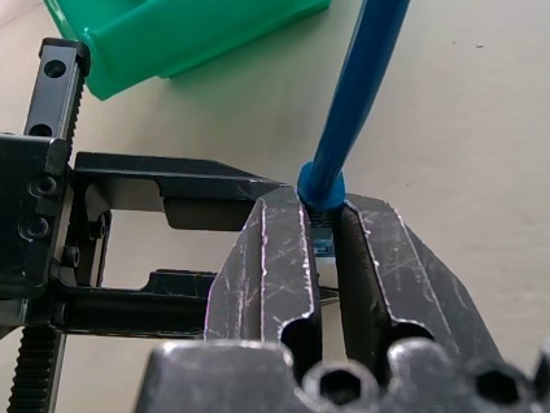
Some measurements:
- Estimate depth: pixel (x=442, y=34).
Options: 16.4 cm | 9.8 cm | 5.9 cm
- 16.4 cm
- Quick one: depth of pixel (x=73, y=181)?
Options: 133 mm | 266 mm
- 133 mm
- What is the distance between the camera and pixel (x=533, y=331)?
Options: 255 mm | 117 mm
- 117 mm
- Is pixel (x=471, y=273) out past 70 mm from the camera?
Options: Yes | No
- Yes
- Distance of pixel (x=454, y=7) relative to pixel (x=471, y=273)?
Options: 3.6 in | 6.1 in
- 3.6 in
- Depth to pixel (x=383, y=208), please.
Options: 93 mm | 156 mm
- 93 mm
